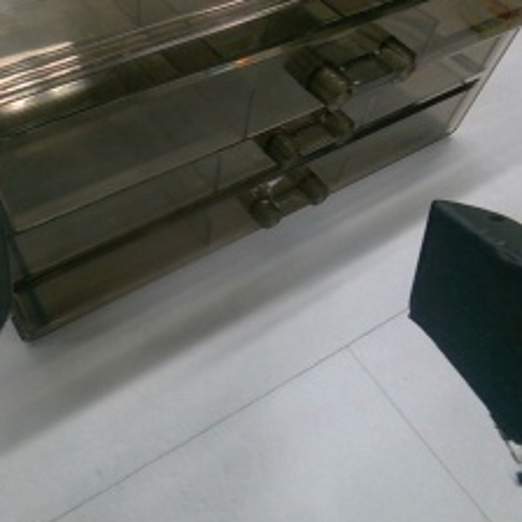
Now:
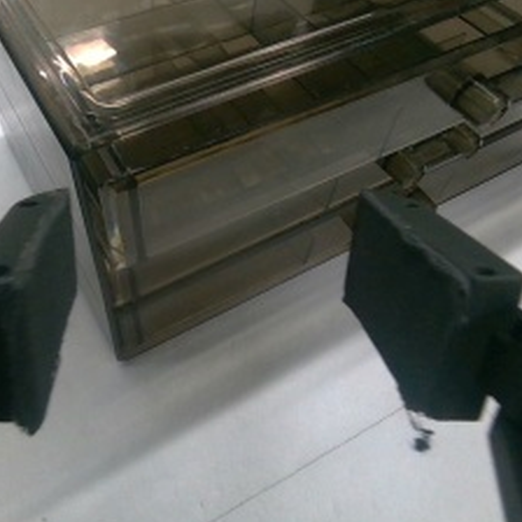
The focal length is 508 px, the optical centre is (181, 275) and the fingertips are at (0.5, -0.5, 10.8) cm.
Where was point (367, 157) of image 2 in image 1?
[232, 137]
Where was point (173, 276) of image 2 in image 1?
[62, 256]
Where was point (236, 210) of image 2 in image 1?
[110, 189]
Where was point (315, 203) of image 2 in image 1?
[204, 184]
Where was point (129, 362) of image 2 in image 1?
[34, 343]
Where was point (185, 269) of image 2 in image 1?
[74, 249]
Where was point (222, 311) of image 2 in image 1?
[128, 293]
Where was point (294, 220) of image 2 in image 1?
[183, 201]
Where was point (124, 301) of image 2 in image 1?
[16, 281]
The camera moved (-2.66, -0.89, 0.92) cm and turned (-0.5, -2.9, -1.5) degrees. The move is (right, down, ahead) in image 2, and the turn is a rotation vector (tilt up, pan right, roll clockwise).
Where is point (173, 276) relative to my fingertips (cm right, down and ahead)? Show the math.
Match in image 1: (62, 256)
Lens distortion: small
With the camera's turn undone = (62, 256) rotated by (0.5, 2.9, 1.5) degrees = (89, 249)
Shift in x = 89 - 173 = -84 px
Pixels from centre = 89 - 181 = -92 px
Depth = (focal length * move right - pixels from centre * move ahead) / shift = (508 * (-2.66) - (-92) * 0.92) / (-84) = (-1351.28 - (-84.64)) / (-84) = -1266.64 / (-84) = 15.1 cm
Right of the camera = (x - centre x) * depth / focal length = (173 - 181) * 15.1 / 508 = -0.2 cm
Down from the camera = (y - centre y) * depth / focal length = (276 - 275) * 15.1 / 508 = 0.0 cm
From the fingertips = (right, down, depth) - fingertips = (-0.2, 0.0, 15.1) - (0.5, -0.5, 10.8) = (-0.7, 0.5, 4.3) cm
Is that point where the fingertips would close? no
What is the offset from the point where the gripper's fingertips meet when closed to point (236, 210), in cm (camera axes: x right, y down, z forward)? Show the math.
Match in image 1: (110, 189)
Lens distortion: small
With the camera's turn undone = (110, 189) rotated by (0.5, 2.9, 1.5) degrees = (138, 183)
Shift in x = 138 - 236 = -98 px
Pixels from centre = 138 - 181 = -43 px
Depth = (focal length * move right - pixels from centre * move ahead) / shift = (508 * (-2.66) - (-43) * 0.92) / (-98) = (-1351.28 - (-39.56)) / (-98) = -1311.72 / (-98) = 13.4 cm
Right of the camera = (x - centre x) * depth / focal length = (236 - 181) * 13.4 / 508 = 1.5 cm
Down from the camera = (y - centre y) * depth / focal length = (210 - 275) * 13.4 / 508 = -1.7 cm
From the fingertips = (right, down, depth) - fingertips = (1.5, -1.7, 13.4) - (0.5, -0.5, 10.8) = (1.0, -1.2, 2.6) cm
Is that point where the fingertips would close? no
